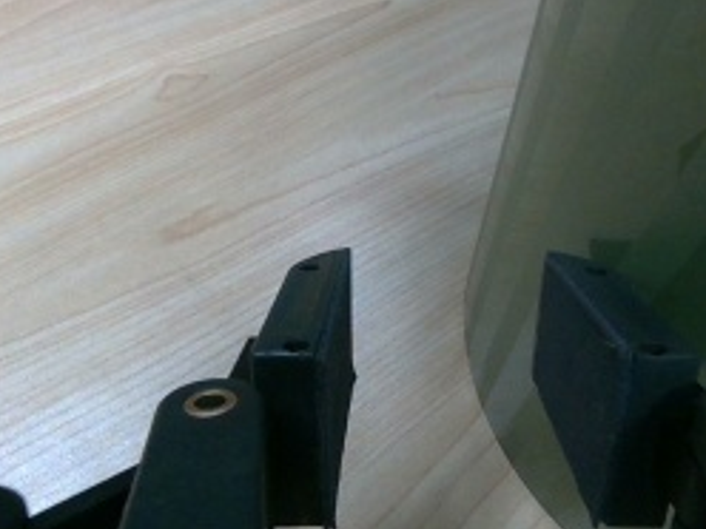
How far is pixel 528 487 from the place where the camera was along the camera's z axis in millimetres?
158

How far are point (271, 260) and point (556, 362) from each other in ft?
0.370

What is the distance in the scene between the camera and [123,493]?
70 mm

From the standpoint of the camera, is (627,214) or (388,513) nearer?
(627,214)

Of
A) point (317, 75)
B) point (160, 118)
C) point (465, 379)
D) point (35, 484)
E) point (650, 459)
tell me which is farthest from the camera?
point (317, 75)

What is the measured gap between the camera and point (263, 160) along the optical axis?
214 mm

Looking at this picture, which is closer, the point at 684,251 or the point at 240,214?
the point at 684,251

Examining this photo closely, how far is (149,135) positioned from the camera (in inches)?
8.50

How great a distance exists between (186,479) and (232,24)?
0.749 ft

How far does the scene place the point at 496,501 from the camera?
0.511ft

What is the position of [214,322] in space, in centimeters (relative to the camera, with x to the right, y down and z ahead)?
(-3.9, 1.7, 17.8)

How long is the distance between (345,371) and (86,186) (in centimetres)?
13.9

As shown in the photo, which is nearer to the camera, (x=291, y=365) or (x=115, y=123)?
(x=291, y=365)

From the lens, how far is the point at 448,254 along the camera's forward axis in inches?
7.80

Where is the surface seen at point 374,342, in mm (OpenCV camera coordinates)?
(6, 23, 179)

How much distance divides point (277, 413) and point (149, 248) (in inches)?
4.98

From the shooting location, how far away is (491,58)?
0.258 metres

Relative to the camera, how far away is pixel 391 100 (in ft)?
0.777

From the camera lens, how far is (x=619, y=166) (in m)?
0.105

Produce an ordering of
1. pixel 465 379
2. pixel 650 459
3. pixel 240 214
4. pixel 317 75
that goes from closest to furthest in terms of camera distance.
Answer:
pixel 650 459, pixel 465 379, pixel 240 214, pixel 317 75

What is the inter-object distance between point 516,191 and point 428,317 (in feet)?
0.228

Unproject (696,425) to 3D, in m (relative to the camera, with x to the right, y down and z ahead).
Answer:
(0.040, 0.019, 0.069)

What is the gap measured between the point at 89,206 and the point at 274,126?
0.221 ft
